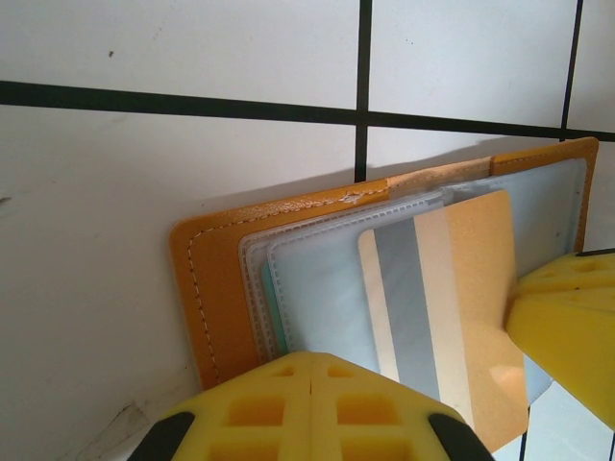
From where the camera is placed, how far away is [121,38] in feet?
0.23

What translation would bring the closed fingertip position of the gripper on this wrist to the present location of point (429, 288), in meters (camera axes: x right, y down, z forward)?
(0.033, -0.018, 0.013)

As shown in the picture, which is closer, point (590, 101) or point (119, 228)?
point (119, 228)

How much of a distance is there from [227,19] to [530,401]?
0.16 m

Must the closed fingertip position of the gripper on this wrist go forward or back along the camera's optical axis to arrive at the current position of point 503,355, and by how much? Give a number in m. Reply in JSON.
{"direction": "forward", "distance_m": 0.030}

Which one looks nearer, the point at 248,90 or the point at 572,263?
the point at 248,90

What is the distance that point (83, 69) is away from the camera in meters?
0.07

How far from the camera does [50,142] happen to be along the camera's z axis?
0.225 ft

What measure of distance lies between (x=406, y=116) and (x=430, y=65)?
0.02 m

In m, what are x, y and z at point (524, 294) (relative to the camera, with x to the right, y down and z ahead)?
(0.071, 0.020, 0.122)

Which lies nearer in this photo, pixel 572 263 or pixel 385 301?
pixel 385 301

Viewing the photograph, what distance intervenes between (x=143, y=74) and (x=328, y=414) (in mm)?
72

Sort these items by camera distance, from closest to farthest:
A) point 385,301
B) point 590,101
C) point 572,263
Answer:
point 385,301
point 572,263
point 590,101

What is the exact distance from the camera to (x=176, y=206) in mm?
81

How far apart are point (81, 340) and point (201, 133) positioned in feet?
0.16

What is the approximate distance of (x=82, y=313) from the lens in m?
0.08

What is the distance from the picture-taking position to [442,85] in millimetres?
113

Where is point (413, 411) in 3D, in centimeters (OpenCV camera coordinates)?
(1.8, 3.0, 6.4)

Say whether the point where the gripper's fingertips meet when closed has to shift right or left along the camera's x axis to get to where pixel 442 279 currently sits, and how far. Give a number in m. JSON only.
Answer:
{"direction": "right", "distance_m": 0.038}

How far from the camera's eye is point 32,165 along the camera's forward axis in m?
0.07

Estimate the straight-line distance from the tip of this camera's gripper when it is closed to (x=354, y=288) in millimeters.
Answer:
23

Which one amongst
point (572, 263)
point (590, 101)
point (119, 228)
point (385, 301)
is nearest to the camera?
point (119, 228)

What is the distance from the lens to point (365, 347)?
0.10m

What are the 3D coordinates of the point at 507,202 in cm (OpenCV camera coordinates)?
(6.3, -1.0, 11.8)

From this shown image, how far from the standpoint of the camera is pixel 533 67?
13.3 cm

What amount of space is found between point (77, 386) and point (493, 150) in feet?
0.45
